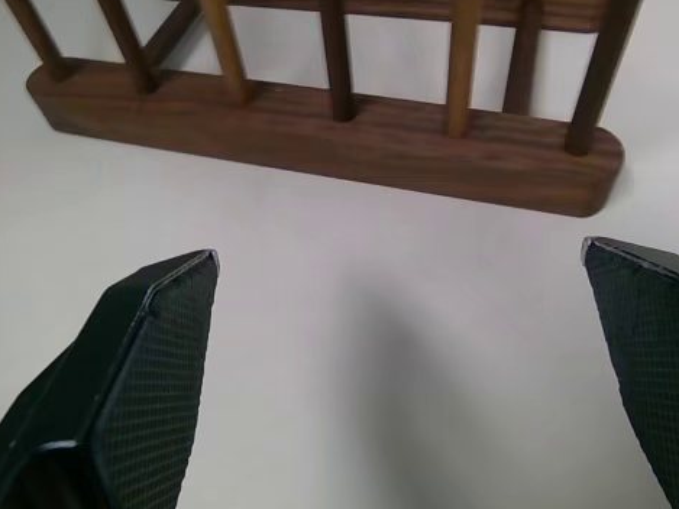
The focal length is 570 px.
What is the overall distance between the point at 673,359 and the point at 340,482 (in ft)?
0.31

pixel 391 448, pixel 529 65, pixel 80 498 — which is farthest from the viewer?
pixel 529 65

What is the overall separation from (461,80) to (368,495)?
0.12 meters

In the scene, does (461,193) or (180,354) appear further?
(461,193)

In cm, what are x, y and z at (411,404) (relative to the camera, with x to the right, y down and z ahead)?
(2.0, 4.1, 15.6)

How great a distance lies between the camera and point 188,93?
21.0 centimetres

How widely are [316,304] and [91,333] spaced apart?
0.359 feet

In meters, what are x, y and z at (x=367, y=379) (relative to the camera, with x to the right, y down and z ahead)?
(0.008, 0.035, 0.161)

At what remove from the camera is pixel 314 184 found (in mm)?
204

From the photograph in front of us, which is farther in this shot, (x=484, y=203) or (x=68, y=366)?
(x=484, y=203)

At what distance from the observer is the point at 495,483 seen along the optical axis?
0.14 metres

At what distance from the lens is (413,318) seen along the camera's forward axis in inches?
6.68

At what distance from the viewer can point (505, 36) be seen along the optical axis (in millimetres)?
246

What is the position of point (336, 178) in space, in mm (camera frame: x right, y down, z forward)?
(-1, -27, 205)

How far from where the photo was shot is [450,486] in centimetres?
14.4

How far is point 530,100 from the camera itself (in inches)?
8.23

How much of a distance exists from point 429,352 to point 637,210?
8.3cm

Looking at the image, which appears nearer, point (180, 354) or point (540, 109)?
point (180, 354)

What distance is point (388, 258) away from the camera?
7.20 inches

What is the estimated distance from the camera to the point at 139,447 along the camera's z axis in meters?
0.07

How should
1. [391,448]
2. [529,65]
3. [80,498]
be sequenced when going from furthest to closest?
1. [529,65]
2. [391,448]
3. [80,498]

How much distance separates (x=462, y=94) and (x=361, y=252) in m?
0.06

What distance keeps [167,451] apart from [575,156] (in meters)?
0.14
